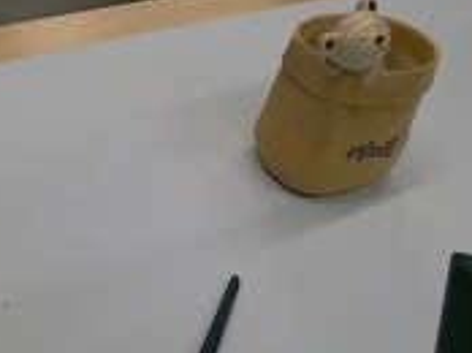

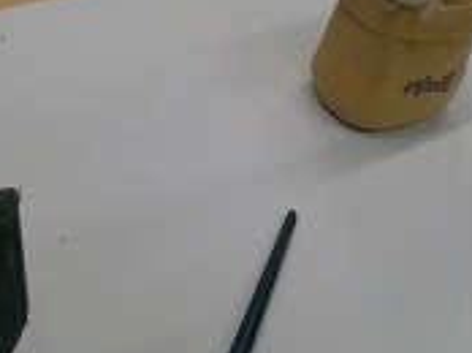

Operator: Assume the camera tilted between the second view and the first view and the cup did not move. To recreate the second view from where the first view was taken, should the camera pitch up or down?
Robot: down
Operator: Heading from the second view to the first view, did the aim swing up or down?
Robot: up
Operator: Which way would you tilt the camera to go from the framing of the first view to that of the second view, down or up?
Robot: down
